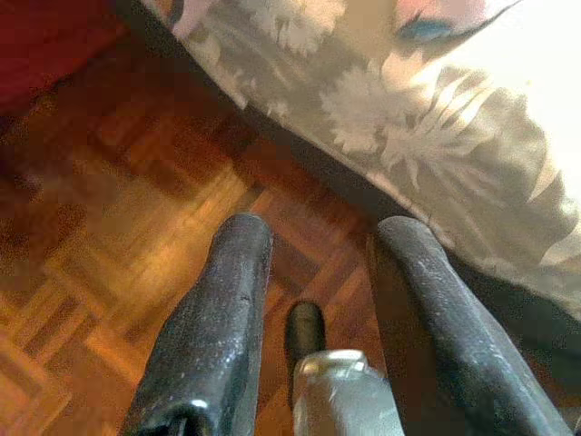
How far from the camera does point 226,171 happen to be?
0.699 meters

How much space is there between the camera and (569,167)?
0.874 ft

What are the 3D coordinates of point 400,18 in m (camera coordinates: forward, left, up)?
(0.268, -0.081, 0.149)

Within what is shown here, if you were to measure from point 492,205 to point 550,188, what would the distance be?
5.5 centimetres

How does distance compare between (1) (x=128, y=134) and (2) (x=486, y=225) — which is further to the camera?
(1) (x=128, y=134)

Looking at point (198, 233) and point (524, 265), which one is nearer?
point (524, 265)

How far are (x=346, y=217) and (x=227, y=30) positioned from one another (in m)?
0.410

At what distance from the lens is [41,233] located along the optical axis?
681mm

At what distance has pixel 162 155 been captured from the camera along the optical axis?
2.306 feet

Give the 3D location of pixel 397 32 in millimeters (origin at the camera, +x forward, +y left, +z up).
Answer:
(273, -80, 141)

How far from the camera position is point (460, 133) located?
0.289 m

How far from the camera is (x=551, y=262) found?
332 mm

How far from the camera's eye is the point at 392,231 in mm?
92

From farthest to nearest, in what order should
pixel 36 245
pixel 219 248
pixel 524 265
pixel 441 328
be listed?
pixel 36 245
pixel 524 265
pixel 219 248
pixel 441 328

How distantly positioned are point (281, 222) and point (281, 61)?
1.213 feet

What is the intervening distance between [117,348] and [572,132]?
0.709 m

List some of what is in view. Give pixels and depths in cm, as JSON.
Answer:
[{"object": "wooden floor", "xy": [109, 227], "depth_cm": 68.3}]

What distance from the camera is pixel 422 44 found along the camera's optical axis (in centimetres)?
27.1
